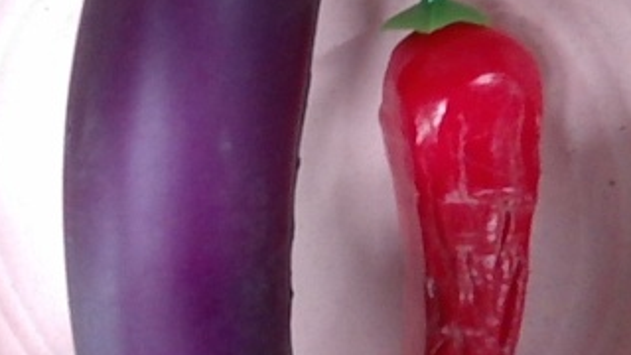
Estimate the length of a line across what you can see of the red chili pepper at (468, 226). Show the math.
Physical span ~ 2.3 cm
Opposite edges: (403, 226), (531, 226)
Span in pixels = 531 - 403 = 128 px
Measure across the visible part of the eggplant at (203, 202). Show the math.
Physical span ~ 3.7 cm
Opposite edges: (64, 196), (292, 206)
Span in pixels = sqrt((292 - 64)**2 + (206 - 196)**2) = 228 px
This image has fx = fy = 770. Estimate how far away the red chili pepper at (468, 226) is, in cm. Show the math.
Depth = focal length * physical span / span in pixels = 770 * 2.3 / 128 = 13.8 cm
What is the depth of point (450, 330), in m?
0.146
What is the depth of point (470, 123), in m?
0.133
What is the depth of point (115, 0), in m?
0.112
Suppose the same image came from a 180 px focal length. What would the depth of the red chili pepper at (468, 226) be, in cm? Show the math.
Depth = focal length * physical span / span in pixels = 180 * 2.3 / 128 = 3.2 cm
